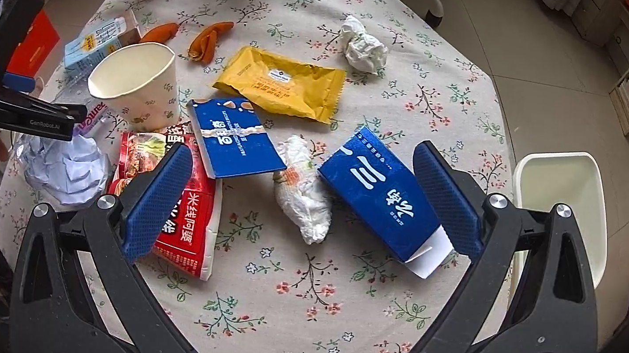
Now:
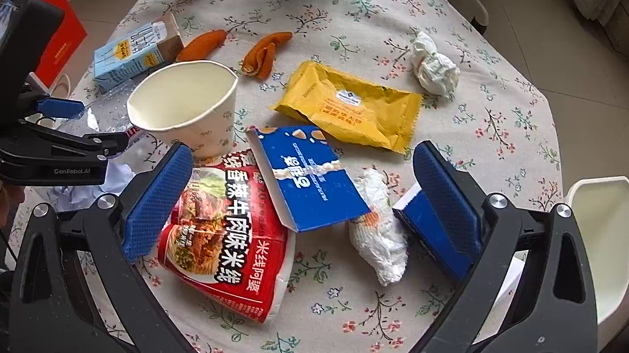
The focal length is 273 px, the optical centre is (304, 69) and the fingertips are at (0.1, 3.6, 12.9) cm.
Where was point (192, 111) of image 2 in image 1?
[138, 83]
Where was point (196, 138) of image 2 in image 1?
[143, 107]
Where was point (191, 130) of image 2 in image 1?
[137, 97]
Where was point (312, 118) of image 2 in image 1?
[243, 92]
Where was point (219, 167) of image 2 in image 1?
[162, 134]
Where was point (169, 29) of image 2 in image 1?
[128, 23]
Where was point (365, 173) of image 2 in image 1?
[288, 139]
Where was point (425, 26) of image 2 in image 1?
[360, 13]
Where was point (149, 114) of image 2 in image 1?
[104, 86]
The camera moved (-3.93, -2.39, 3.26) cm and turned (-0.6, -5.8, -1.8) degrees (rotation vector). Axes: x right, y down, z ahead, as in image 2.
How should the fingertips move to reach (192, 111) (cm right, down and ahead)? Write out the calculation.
In image 1: (138, 83)
Lens distortion: large, but it mostly cancels out here
Without the rotation = (138, 83) rotated by (0.6, 5.8, 1.8) degrees = (174, 75)
Parallax in y = 75 - 111 = -36 px
Pixels from centre = 75 - 69 = 6 px
Depth = (focal length * move down - pixels from centre * move ahead) / parallax = (273 * (-2.39) - 6 * 3.26) / (-36) = (-652.47 - 19.56) / (-36) = -672.03 / (-36) = 18.7 cm
Right of the camera: about -8.2 cm
Down from the camera: about 3.1 cm
Offset = (right, down, depth) - fingertips = (-8.2, 3.1, 18.7) - (0.1, 3.6, 12.9) = (-8.3, -0.5, 5.8) cm
Between the fingers? no
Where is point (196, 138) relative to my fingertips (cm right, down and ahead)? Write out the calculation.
In image 1: (143, 107)
Lens distortion: large, but it mostly cancels out here
Without the rotation = (143, 107) rotated by (0.6, 5.8, 1.8) degrees = (177, 98)
Parallax in y = 98 - 138 = -40 px
Pixels from centre = 98 - 69 = 29 px
Depth = (focal length * move down - pixels from centre * move ahead) / parallax = (273 * (-2.39) - 29 * 3.26) / (-40) = (-652.47 - 94.54) / (-40) = -747.01 / (-40) = 18.7 cm
Right of the camera: about -8.0 cm
Down from the camera: about 5.1 cm
Offset = (right, down, depth) - fingertips = (-8.0, 5.1, 18.7) - (0.1, 3.6, 12.9) = (-8.1, 1.5, 5.8) cm
Between the fingers? no
